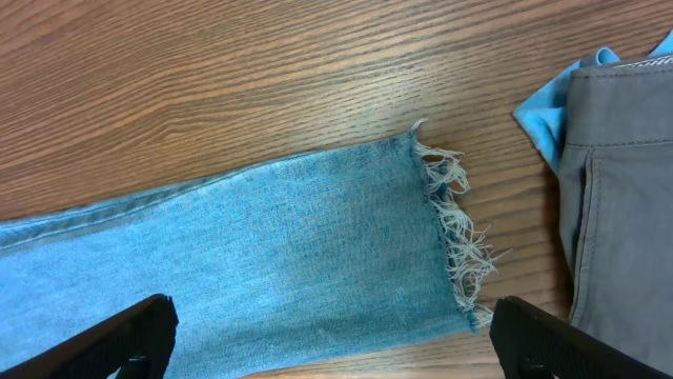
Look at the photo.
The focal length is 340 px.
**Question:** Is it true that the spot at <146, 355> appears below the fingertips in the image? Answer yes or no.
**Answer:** yes

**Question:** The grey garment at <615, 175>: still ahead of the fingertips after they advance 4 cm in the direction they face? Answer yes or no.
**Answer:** yes

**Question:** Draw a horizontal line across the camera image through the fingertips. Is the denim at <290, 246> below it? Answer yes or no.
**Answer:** no

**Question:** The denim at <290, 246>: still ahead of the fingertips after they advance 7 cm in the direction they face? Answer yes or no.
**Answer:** yes

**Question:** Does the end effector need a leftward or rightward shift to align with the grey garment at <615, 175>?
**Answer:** right

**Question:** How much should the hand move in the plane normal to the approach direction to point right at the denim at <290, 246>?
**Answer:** 0.031 m to the left, then 0.068 m down

